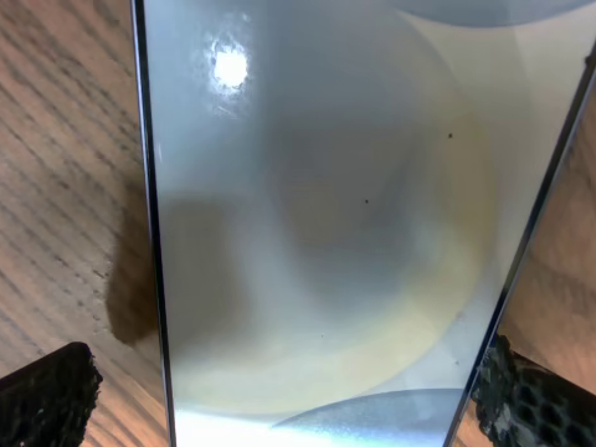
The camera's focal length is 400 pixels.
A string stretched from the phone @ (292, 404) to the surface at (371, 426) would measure 24 mm.
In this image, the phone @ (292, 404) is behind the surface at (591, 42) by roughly 37 mm.
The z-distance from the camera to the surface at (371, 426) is 114 mm.
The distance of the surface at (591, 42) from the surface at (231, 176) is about 73 mm.
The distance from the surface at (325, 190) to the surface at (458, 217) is 30 mm.
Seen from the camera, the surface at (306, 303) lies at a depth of 98 mm.
